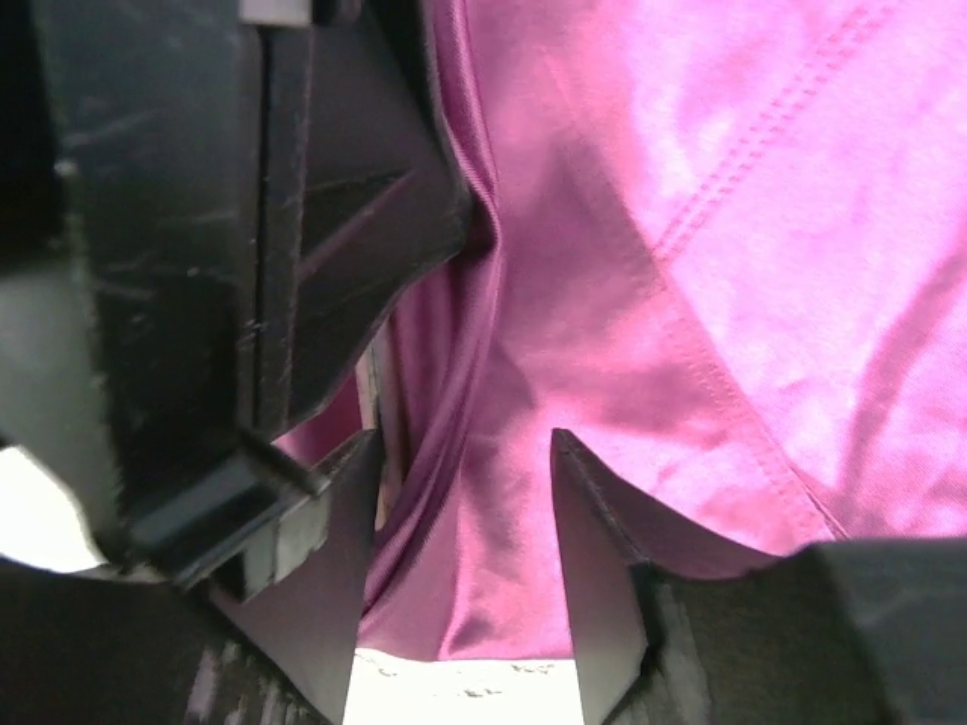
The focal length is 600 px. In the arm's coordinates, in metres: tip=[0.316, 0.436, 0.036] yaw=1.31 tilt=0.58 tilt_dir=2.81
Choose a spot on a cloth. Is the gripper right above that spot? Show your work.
Cloth: at (713, 287)
Where the gripper would land: (463, 428)
Offset right in the image: about 0.067 m
Offset up in the image: about 0.036 m
Image right, in the arm's axes = (cos(yaw), sin(yaw)) = (cos(1.31), sin(1.31)) = (0.258, 0.966)
Image up, in the arm's axes = (-sin(yaw), cos(yaw)) = (-0.966, 0.258)
Move = offset right * image right + offset up * image up = 0.067 * (0.258, 0.966) + 0.036 * (-0.966, 0.258) = (-0.017, 0.074) m
Target = tip + move = (0.316, 0.436) + (-0.017, 0.074) = (0.299, 0.510) m
Distance to move = sqrt((-0.017)^2 + 0.074^2) = 0.076 m
Lined up (within 0.02 m)? 0.076 >= 0.02, so no
